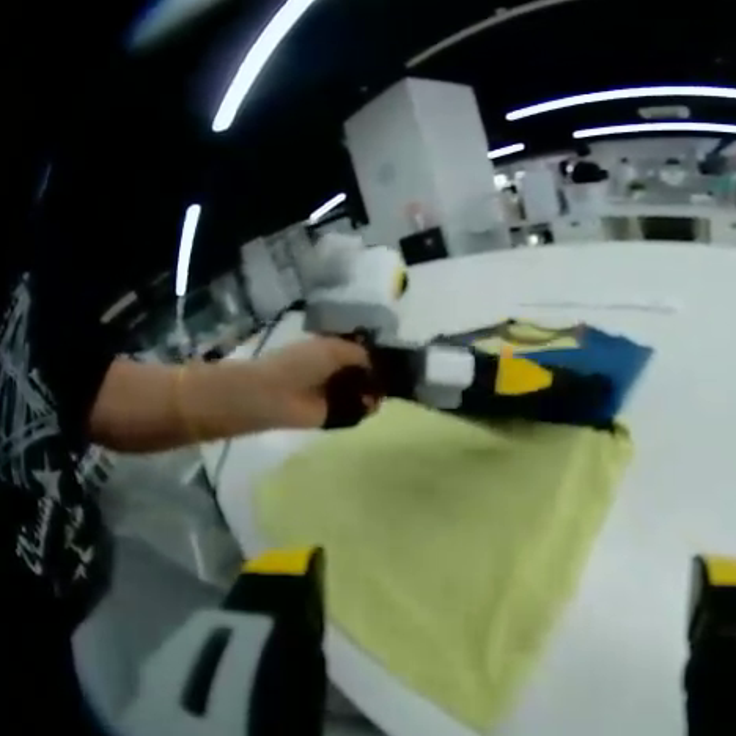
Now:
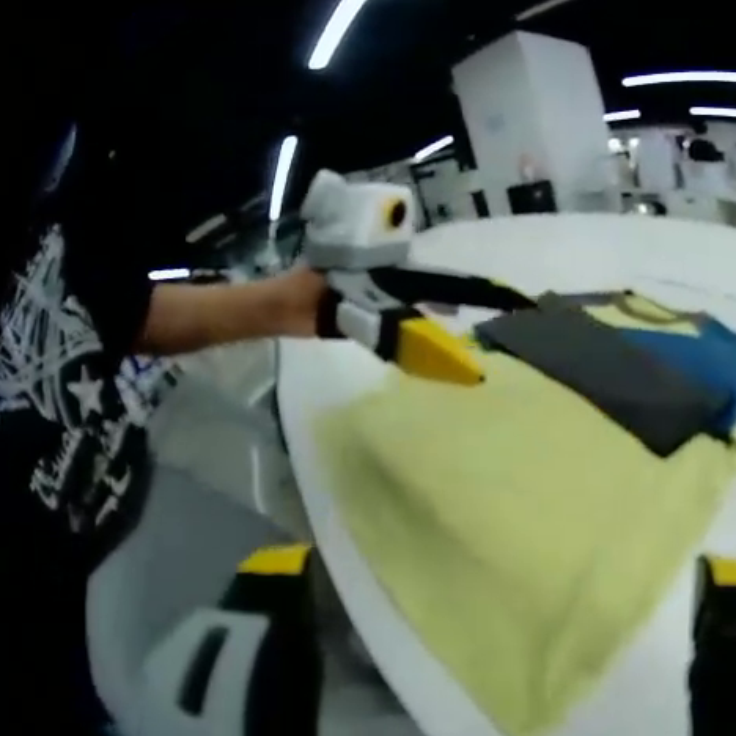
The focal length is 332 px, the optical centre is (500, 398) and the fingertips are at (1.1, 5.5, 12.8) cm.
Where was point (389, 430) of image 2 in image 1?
[316, 482]
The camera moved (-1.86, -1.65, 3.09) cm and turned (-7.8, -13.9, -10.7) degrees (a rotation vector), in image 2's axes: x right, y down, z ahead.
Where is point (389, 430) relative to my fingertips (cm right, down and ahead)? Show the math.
Match in image 1: (316, 482)
Lens distortion: too large to triangulate
Depth by eye ~ 32.2 cm
Right of the camera ~ -11.2 cm
Down from the camera ~ 3.2 cm
From the fingertips = (right, down, depth) - fingertips = (-11.2, 3.2, 32.2) - (1.1, 5.5, 12.8) = (-12.3, -2.3, 19.4) cm
Is that point where the fingertips would close? no
